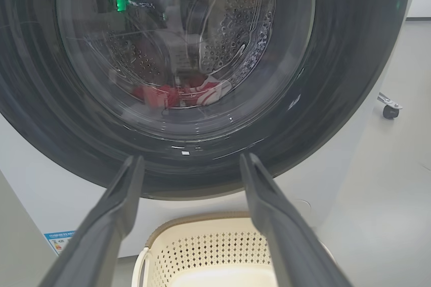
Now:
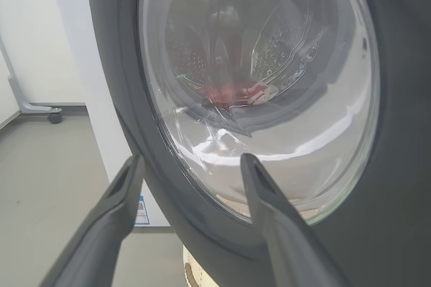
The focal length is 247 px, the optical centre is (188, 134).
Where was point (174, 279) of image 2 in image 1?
out of view
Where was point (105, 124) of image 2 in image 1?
[13, 149]
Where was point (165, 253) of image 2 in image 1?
out of view
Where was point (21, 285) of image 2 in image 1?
out of view
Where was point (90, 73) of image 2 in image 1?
out of view
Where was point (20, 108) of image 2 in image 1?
out of view
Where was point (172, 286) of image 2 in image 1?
out of view
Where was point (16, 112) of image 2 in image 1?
out of view
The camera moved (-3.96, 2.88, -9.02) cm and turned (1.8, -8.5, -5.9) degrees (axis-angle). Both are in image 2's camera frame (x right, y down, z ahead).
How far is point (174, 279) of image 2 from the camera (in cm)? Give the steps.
Match in image 1: out of view, so can't triangulate
Depth by eye ≈ 49.2 cm
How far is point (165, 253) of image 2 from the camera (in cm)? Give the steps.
Match in image 1: out of view, so can't triangulate
Depth by eye ≈ 53.6 cm
